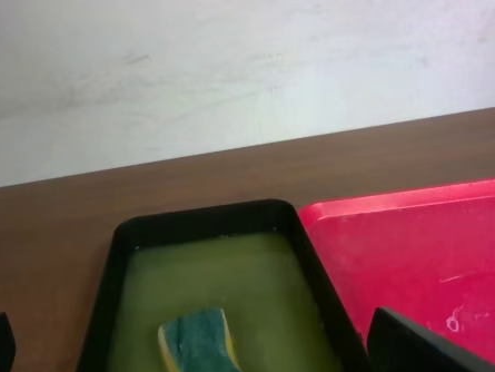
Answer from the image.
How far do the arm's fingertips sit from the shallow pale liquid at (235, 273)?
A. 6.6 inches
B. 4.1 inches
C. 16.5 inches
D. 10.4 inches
D
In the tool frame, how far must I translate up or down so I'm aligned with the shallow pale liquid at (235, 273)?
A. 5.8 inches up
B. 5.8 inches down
B
